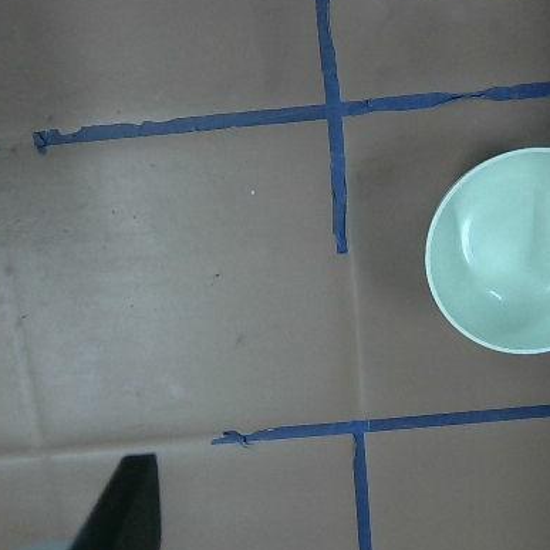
hand move to the green bowl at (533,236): 14.4 cm right, 1.9 cm up, 30.4 cm forward
